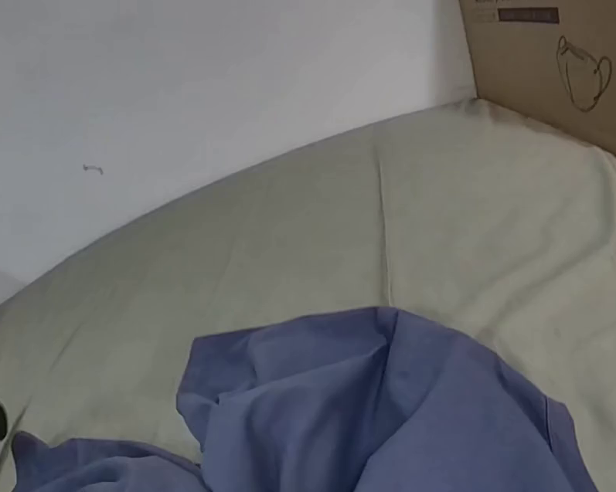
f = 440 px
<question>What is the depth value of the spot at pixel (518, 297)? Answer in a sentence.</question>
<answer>The picture puts the spot at pixel (518, 297) at a depth of 34.1 cm.</answer>
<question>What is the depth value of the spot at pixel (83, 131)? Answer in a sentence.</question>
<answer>The picture puts the spot at pixel (83, 131) at a depth of 96.2 cm.</answer>
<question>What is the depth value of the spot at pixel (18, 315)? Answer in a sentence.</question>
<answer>The picture puts the spot at pixel (18, 315) at a depth of 86.9 cm.</answer>
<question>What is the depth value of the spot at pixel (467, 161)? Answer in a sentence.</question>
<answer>The picture puts the spot at pixel (467, 161) at a depth of 64.0 cm.</answer>
